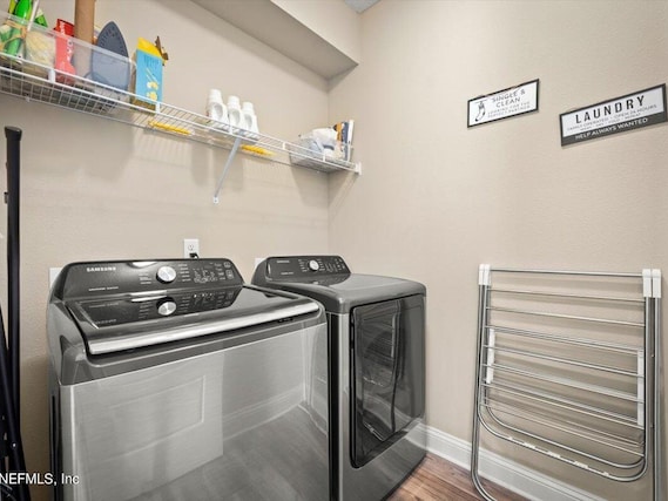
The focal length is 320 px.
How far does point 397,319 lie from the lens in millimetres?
1537

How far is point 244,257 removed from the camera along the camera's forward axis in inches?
72.0

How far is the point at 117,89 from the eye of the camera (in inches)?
45.0

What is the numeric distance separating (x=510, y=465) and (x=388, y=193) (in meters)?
1.53

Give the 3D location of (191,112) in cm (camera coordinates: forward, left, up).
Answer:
(147, 65, 64)

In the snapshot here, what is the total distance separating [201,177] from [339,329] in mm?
1071

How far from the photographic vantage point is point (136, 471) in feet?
2.34

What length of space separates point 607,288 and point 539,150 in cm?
65

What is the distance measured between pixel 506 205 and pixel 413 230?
0.51m

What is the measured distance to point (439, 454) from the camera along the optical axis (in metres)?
1.76

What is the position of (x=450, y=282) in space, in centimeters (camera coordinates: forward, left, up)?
(176, -63, -17)

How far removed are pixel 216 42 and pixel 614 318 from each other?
227 centimetres

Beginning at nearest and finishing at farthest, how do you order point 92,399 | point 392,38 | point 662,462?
point 92,399 → point 662,462 → point 392,38

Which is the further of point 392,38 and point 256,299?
point 392,38

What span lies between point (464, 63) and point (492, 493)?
2107 millimetres

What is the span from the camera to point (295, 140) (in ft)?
6.91

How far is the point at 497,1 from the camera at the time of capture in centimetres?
159

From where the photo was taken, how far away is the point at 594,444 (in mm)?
1341

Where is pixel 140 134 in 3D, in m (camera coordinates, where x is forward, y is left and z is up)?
(1.46, 0.89, 0.53)

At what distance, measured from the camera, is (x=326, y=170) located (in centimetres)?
228

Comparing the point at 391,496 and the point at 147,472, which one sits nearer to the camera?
the point at 147,472

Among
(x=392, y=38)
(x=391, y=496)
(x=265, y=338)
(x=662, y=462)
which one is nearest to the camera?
(x=265, y=338)

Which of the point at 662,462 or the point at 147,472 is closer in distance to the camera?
the point at 147,472
